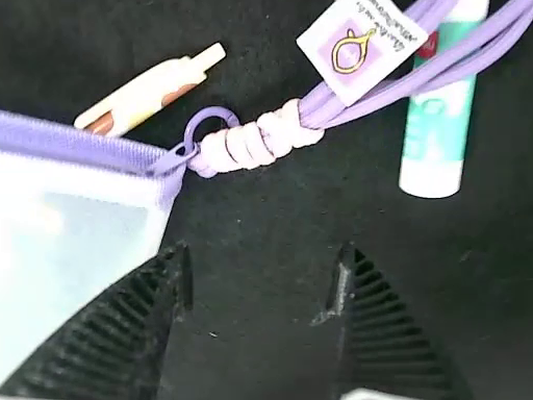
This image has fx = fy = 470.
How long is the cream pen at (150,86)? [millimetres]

57 mm

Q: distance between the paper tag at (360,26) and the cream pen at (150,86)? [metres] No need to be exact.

0.08 m

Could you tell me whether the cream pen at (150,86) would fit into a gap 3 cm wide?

yes

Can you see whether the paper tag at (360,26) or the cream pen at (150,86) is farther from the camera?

the cream pen

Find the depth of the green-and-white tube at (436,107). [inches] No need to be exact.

6 in

